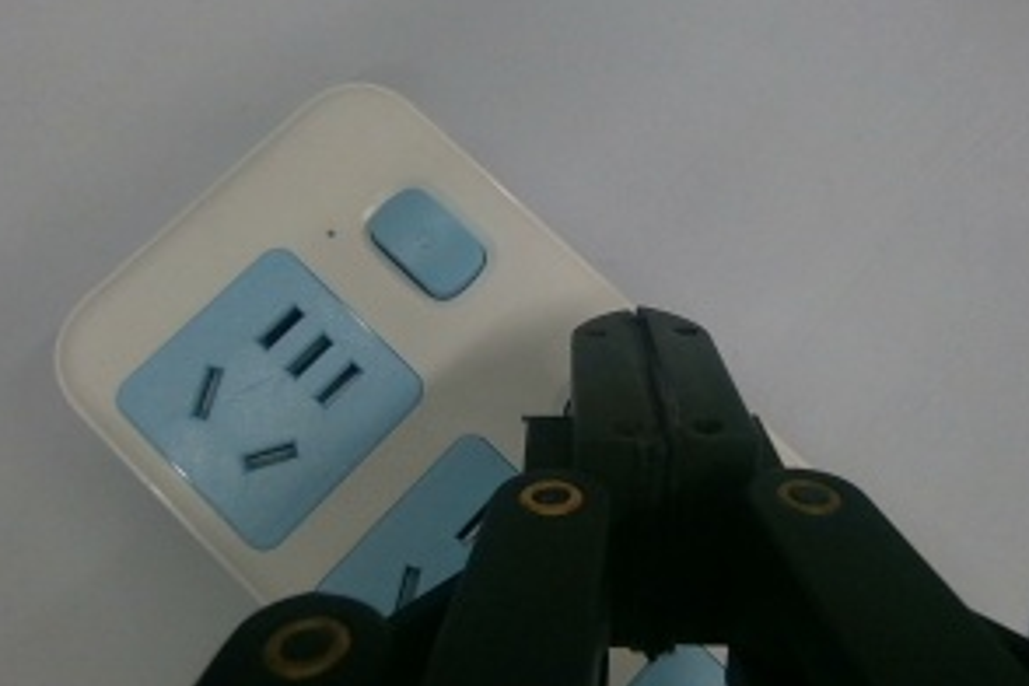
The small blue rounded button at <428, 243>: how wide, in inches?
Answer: 0.5 inches
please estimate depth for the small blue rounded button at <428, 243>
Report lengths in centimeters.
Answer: 11.9 centimeters
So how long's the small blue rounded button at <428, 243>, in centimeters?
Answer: 2.0 centimeters
